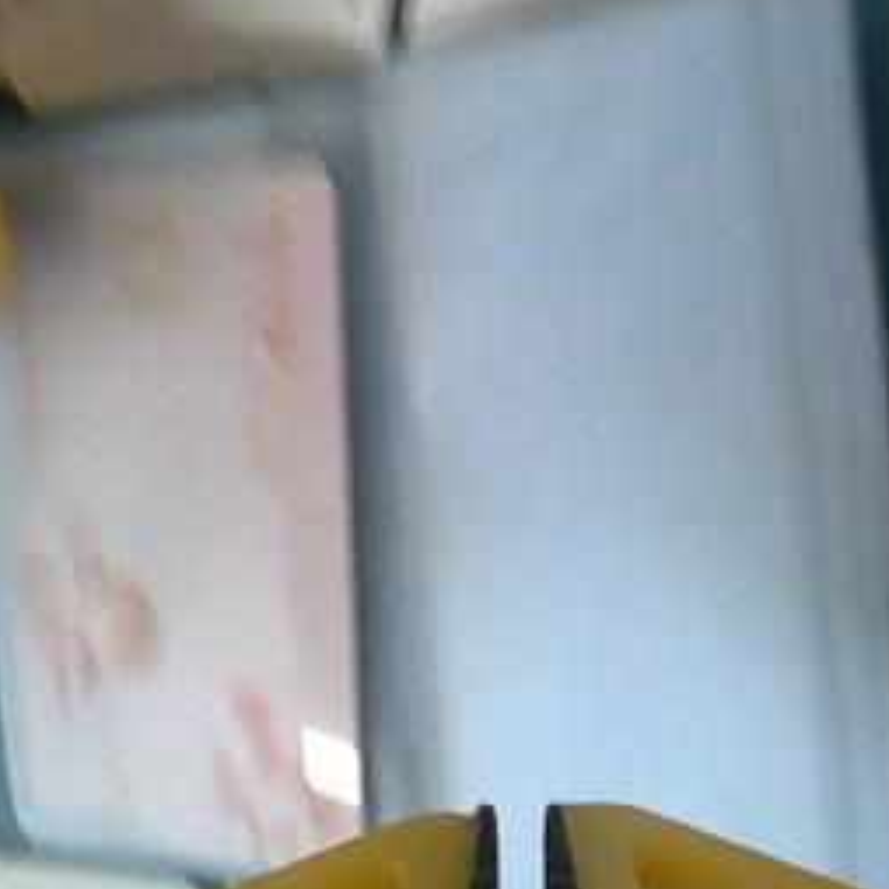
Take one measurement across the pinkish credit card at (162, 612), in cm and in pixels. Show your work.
Real span ≈ 8.8 cm
Opposite edges: (143, 177), (173, 852)
Span in pixels = √((173 − 143)² + (852 − 177)²) = 676 px
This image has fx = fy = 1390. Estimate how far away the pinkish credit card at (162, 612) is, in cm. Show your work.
Distance from the camera = focal length × real span ÷ span in pixels = 1390 × 8.8 ÷ 676 = 18.1 cm
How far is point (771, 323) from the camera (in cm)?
12.1
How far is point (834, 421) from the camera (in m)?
0.118
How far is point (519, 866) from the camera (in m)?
0.149
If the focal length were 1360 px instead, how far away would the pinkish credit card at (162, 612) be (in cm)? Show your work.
Distance from the camera = focal length × real span ÷ span in pixels = 1360 × 8.8 ÷ 676 = 17.7 cm
